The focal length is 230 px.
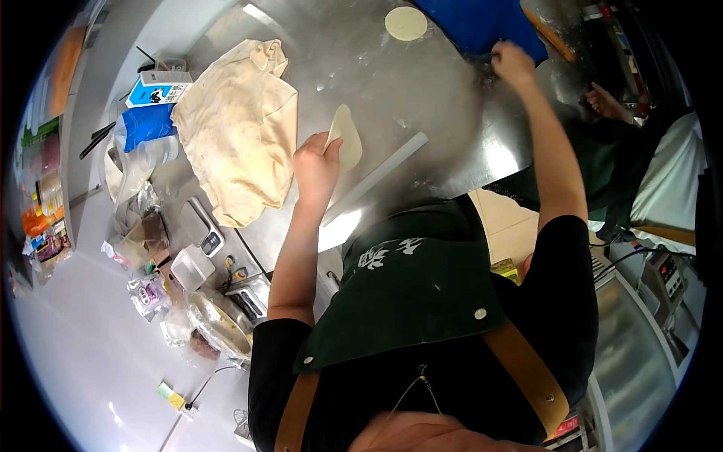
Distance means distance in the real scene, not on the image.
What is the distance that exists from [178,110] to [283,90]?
16.15 inches

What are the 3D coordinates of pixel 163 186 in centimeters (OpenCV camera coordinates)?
(-77.6, -16.6, 66.0)

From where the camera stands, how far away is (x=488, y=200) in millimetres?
1230

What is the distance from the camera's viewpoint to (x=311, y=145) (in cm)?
31.7

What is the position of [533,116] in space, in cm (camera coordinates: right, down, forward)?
(27.9, -17.9, 26.1)

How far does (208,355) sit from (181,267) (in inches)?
17.78

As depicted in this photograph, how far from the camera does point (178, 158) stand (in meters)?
0.586

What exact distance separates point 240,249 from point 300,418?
0.625 m

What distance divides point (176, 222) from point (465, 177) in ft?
3.315

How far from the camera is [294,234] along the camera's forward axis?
0.347 metres

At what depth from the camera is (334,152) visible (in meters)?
0.350

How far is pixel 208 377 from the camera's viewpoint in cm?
77.6

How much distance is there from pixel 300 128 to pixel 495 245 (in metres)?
1.405

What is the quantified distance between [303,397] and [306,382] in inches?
0.71

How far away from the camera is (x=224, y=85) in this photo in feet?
1.427

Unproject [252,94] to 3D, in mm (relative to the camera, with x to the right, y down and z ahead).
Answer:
(-274, -344, 475)

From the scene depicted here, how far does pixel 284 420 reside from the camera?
0.547ft

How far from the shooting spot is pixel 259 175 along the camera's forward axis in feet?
1.810
